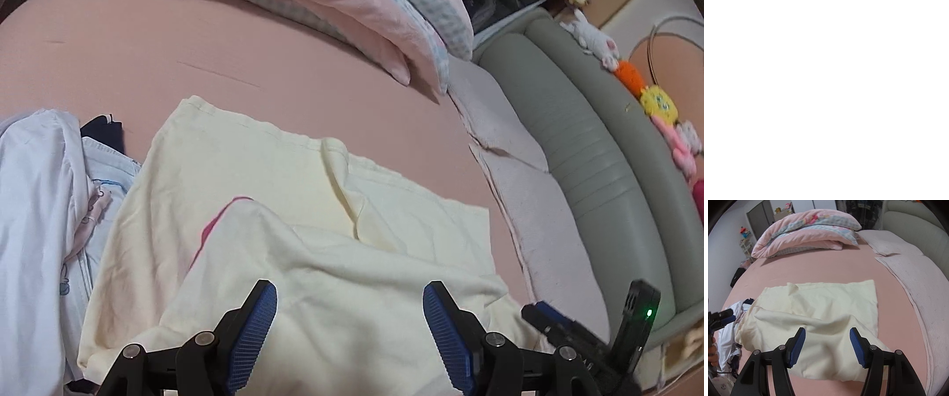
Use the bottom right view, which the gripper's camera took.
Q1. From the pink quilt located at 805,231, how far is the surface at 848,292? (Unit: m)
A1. I'd say 0.523 m.

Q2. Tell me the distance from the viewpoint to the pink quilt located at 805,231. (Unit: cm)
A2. Approximately 47.2 cm.

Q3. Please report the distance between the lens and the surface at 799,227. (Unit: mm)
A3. Depth: 509 mm.

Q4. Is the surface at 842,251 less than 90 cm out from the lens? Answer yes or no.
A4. Yes

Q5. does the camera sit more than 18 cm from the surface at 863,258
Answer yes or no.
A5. Yes

